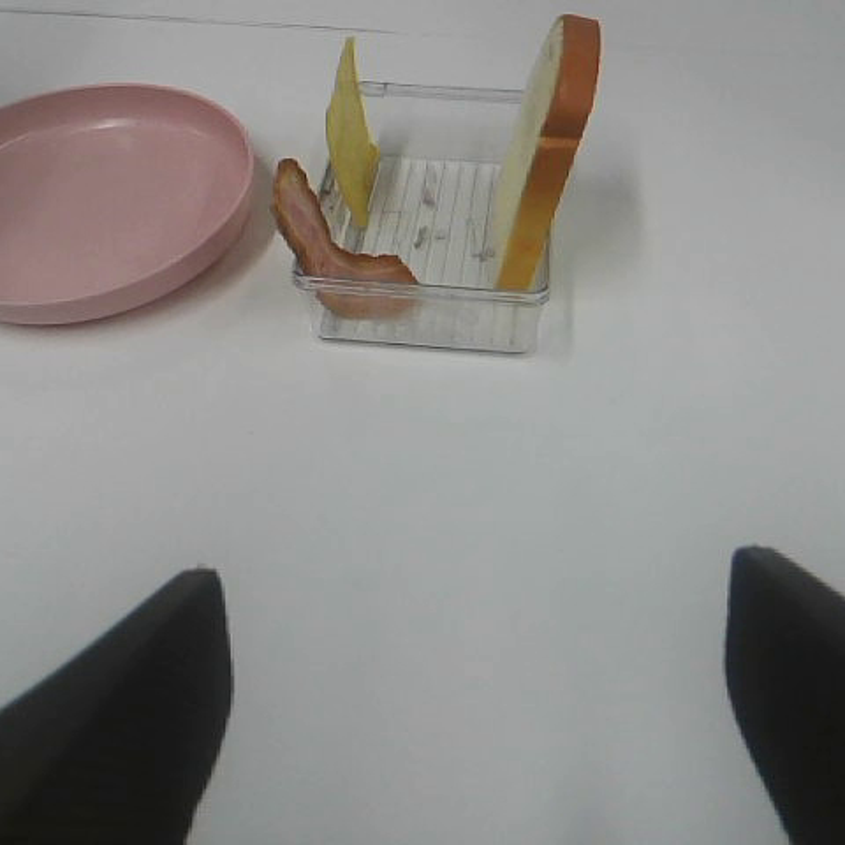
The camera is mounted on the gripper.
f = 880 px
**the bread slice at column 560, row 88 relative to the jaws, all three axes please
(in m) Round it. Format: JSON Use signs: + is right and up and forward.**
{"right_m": 0.05, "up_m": 0.06, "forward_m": 0.33}

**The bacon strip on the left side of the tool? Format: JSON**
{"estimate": true}

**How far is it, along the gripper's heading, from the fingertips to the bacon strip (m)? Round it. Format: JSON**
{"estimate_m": 0.34}

